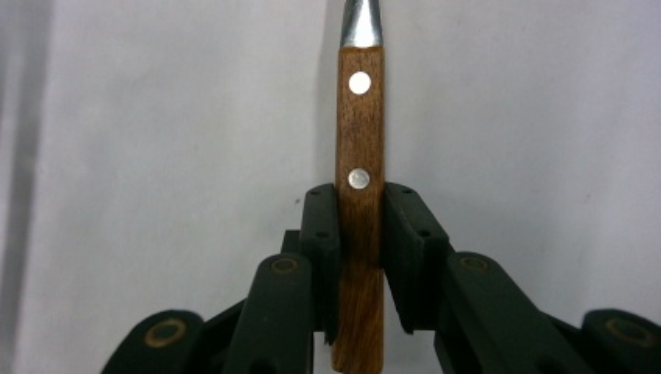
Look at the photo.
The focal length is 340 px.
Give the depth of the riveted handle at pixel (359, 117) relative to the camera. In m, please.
0.085 m
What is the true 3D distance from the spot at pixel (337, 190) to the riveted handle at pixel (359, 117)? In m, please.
0.019 m
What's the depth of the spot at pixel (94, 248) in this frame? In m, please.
0.110 m
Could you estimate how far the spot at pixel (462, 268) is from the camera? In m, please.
0.064 m
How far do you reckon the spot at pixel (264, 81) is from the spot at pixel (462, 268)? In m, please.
0.080 m
